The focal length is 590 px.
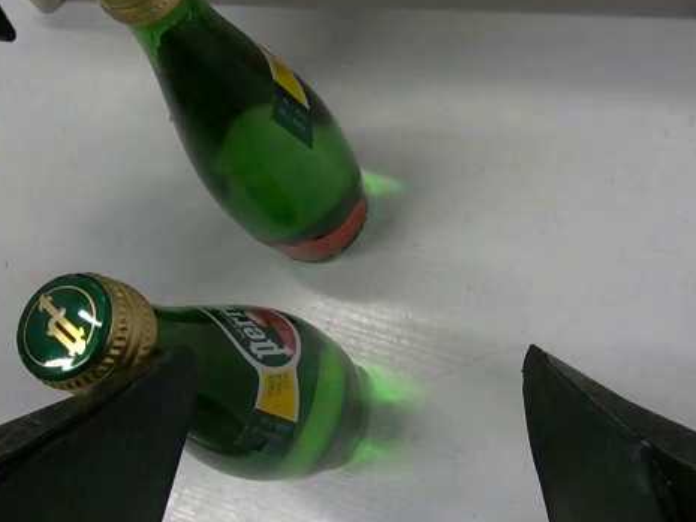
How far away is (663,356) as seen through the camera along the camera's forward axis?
0.870ft

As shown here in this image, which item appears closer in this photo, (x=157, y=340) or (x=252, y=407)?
(x=157, y=340)

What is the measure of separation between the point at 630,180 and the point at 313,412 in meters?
0.206

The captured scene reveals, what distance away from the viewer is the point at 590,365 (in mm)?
273

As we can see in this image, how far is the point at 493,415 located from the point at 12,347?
288mm

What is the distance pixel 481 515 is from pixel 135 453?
197 mm

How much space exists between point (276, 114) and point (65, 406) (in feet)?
0.481

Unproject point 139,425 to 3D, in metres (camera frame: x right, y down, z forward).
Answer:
(-0.042, 0.033, 0.118)

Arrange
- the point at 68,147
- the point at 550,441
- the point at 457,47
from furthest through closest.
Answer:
1. the point at 68,147
2. the point at 457,47
3. the point at 550,441

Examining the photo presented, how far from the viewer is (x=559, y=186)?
0.307 metres

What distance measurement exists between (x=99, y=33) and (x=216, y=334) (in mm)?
352

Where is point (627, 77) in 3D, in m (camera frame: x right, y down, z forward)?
(0.153, -0.100, 0.317)

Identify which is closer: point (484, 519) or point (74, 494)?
point (74, 494)

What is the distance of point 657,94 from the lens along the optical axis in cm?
30.9

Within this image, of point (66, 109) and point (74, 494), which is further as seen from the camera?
point (66, 109)

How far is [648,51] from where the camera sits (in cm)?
31.9

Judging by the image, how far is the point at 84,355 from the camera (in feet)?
0.412

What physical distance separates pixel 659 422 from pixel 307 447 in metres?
0.140

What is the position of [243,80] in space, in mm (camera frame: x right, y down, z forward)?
(-36, -63, 211)

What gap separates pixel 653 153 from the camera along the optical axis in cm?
29.9

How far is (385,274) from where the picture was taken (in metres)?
0.316

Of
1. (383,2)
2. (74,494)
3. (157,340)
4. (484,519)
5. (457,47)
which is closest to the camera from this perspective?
(74,494)

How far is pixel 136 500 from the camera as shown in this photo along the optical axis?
0.381 ft
